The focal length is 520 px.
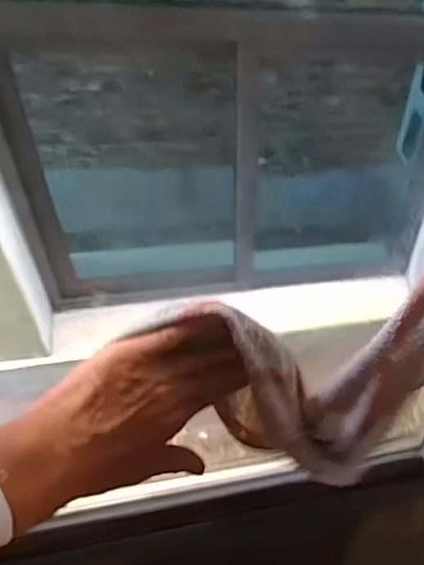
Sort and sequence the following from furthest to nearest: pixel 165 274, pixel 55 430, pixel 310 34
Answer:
1. pixel 310 34
2. pixel 165 274
3. pixel 55 430

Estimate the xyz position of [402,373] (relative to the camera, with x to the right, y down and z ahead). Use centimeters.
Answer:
(14.8, 7.0, 37.0)

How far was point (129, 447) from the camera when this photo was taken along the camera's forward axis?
328 millimetres

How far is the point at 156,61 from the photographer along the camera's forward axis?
2.33m

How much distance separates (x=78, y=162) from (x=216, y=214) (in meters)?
0.66

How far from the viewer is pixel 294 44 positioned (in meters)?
2.35

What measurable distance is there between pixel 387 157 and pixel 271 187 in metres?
0.58

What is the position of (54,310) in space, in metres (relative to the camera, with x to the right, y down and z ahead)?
(-0.465, 0.101, 1.771)

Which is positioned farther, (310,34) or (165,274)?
(310,34)

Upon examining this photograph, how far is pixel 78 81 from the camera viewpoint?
2.33 meters

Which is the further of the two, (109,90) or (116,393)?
(109,90)

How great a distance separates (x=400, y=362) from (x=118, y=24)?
217.9 cm

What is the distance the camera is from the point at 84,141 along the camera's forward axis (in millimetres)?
2500

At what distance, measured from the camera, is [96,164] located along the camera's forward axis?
2580mm

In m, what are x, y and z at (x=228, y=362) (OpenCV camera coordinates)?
(0.016, 0.059, 0.373)

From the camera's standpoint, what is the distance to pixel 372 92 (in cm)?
232.7

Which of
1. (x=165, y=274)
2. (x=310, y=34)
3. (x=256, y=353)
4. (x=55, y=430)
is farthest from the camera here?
(x=310, y=34)

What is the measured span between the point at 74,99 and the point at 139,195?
502 millimetres

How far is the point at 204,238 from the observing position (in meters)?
2.80

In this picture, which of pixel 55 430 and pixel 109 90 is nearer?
pixel 55 430

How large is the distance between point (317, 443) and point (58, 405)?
0.677 ft

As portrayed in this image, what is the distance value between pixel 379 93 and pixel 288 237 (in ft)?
2.66

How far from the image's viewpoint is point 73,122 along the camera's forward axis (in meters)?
2.43
